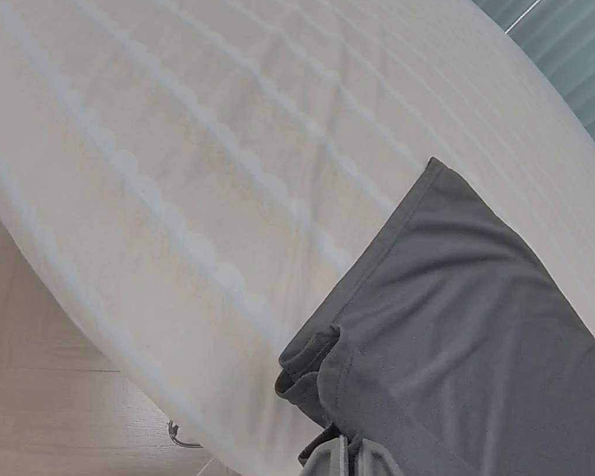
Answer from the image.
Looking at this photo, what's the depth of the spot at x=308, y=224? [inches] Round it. 9 inches
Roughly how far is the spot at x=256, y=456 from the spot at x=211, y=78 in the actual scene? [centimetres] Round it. 31 centimetres
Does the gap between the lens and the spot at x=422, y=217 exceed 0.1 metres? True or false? true
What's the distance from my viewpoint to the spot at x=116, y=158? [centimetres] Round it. 21 centimetres
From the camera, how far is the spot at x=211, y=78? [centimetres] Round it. 27 centimetres
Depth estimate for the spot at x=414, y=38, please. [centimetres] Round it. 48 centimetres
